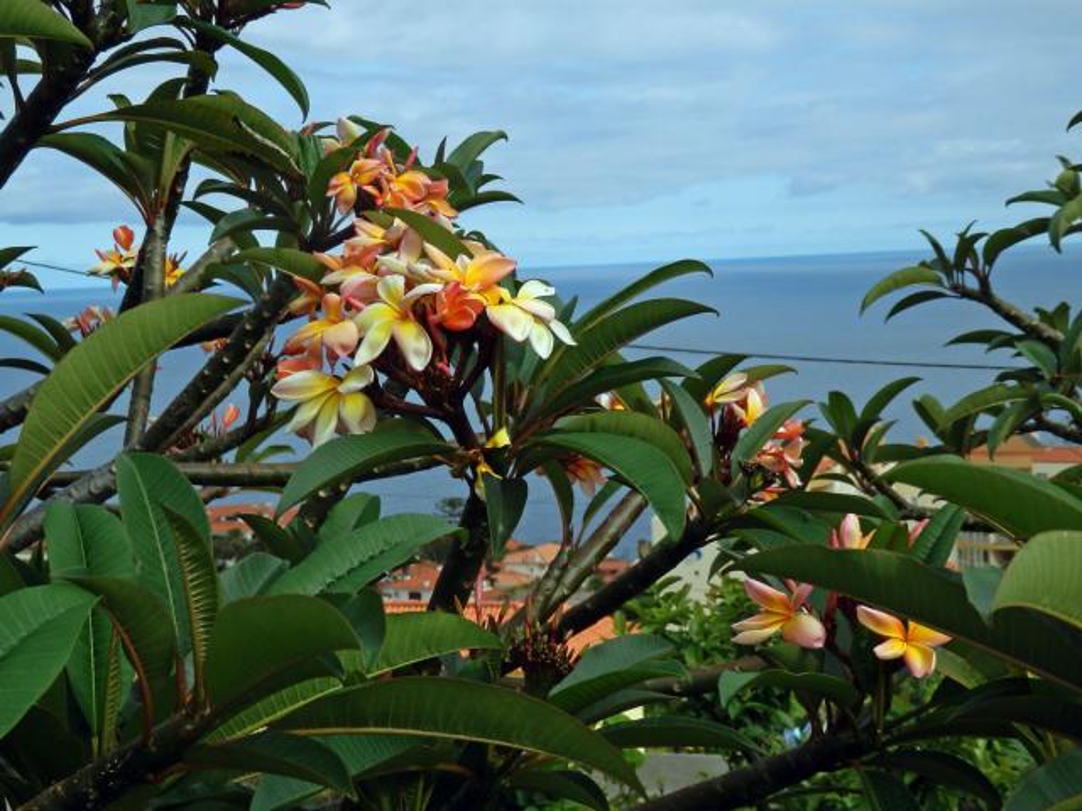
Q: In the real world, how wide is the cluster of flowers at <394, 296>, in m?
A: About 0.21 m, judging by the image.
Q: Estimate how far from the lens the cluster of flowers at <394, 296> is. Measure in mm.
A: Its depth is about 1588 mm.
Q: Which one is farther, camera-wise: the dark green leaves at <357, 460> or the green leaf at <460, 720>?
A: The dark green leaves is further away.
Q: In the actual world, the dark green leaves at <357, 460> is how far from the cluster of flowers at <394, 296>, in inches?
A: Around 6 in, point to point.
